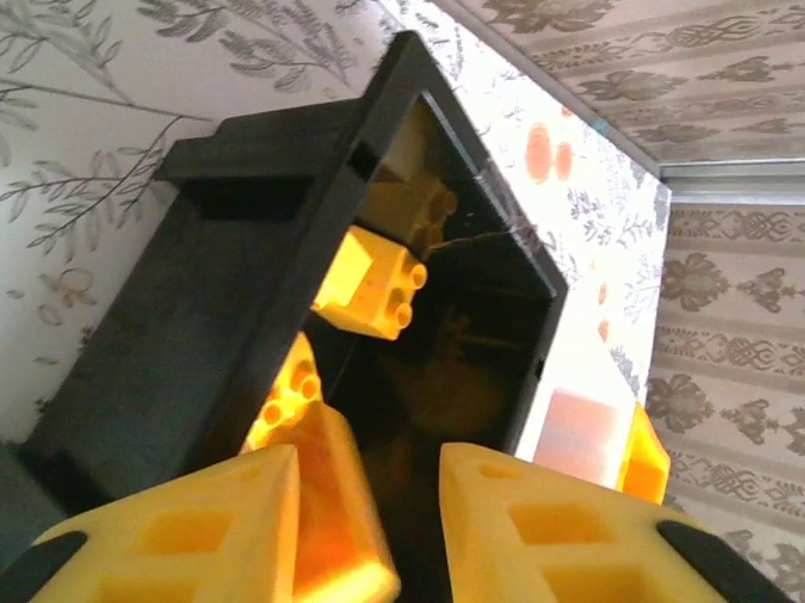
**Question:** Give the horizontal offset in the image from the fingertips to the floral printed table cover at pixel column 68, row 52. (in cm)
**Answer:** left 7.7

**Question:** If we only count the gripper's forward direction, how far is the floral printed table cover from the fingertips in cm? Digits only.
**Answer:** 8.0

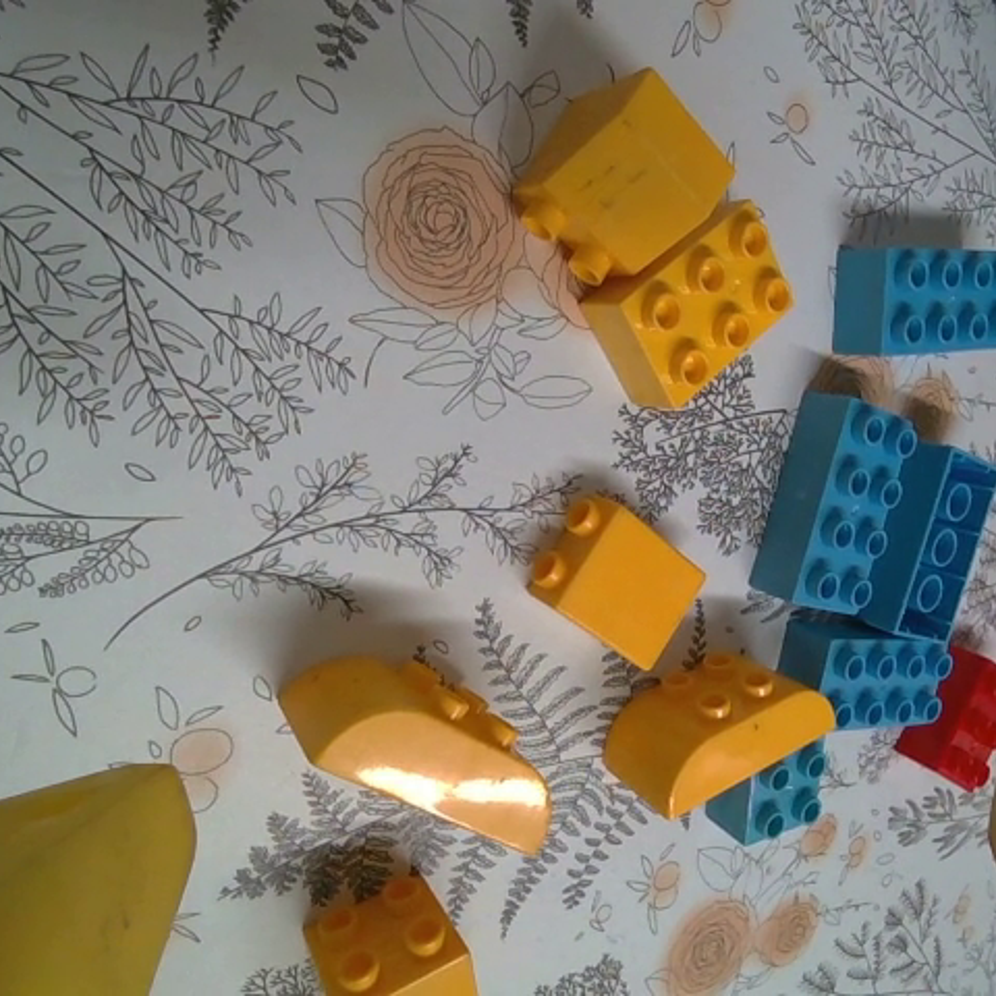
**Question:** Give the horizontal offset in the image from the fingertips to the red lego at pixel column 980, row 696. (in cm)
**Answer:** right 15.2

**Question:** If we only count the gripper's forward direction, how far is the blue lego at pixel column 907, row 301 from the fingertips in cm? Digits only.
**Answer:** 17.4

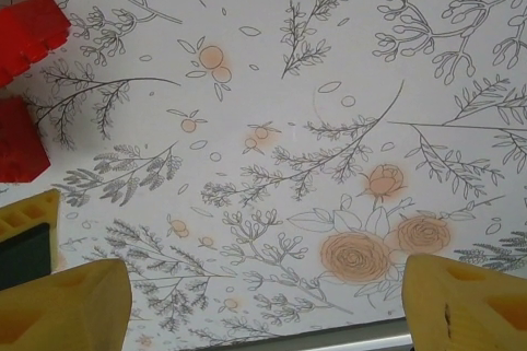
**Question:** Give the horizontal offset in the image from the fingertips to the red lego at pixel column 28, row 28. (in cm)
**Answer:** left 10.6

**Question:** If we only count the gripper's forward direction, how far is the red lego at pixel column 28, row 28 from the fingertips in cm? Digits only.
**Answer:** 12.3

